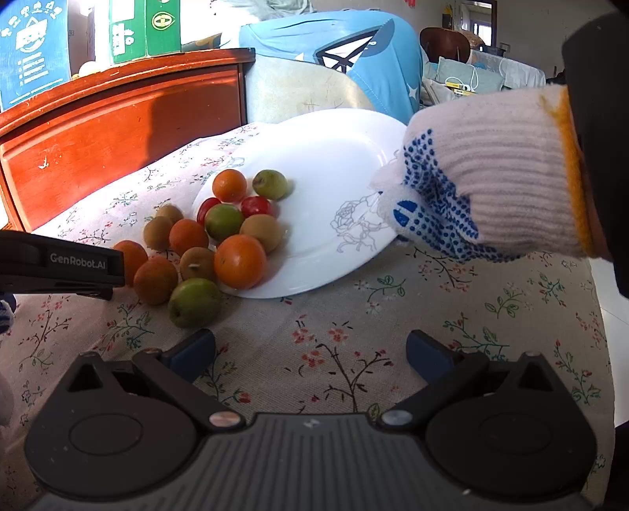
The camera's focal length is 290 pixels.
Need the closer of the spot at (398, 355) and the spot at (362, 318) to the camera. the spot at (398, 355)
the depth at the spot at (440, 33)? 138.5 centimeters
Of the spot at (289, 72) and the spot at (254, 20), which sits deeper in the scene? the spot at (254, 20)
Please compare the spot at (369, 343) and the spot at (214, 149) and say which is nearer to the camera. the spot at (369, 343)
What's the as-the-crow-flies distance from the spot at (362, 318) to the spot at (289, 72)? 44.8 centimeters
